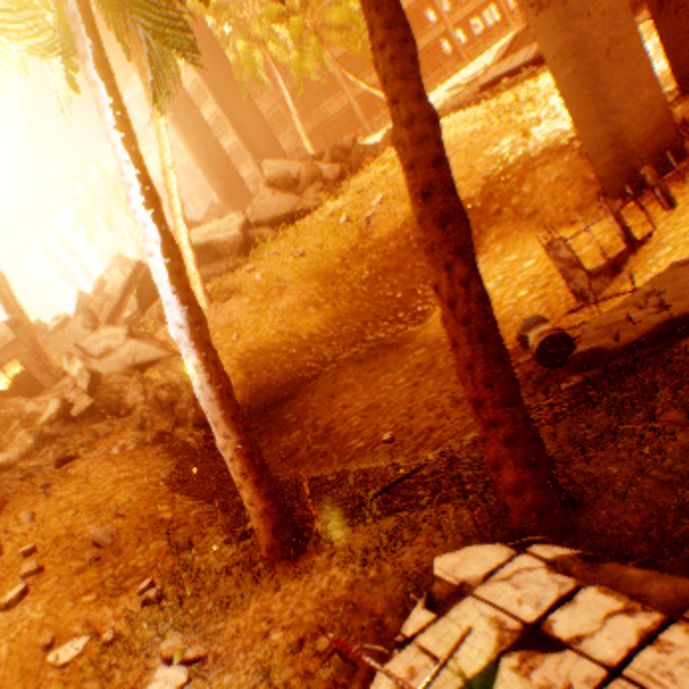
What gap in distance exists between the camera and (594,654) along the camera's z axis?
374 centimetres

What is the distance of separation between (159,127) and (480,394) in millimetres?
12771

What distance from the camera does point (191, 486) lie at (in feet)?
35.9

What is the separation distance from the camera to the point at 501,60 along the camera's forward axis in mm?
30154

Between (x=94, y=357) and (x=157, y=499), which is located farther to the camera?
(x=94, y=357)

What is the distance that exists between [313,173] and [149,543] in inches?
731

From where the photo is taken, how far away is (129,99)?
3082 inches

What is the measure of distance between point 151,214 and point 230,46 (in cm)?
3303

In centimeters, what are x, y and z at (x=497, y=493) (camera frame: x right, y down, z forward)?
(131, 133, 566)

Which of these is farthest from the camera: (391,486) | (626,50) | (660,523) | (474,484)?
(626,50)

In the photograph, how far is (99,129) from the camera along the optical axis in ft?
227

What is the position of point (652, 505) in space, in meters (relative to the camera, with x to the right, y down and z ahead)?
(2.47, 1.36, 5.47)

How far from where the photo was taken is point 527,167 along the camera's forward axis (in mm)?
18678

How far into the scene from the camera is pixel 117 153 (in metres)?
7.07

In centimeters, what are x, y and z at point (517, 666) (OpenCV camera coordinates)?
(104, 196, 380)

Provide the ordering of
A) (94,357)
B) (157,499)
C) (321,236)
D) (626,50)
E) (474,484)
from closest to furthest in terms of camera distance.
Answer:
1. (474,484)
2. (157,499)
3. (626,50)
4. (94,357)
5. (321,236)

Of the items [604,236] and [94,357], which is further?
[94,357]

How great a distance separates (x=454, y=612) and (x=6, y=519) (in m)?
10.4

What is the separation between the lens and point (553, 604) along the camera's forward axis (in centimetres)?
418

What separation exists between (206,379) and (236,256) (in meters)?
13.7

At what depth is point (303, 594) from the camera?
5852 mm

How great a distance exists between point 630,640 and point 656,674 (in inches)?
10.1

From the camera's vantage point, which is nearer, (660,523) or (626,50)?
(660,523)
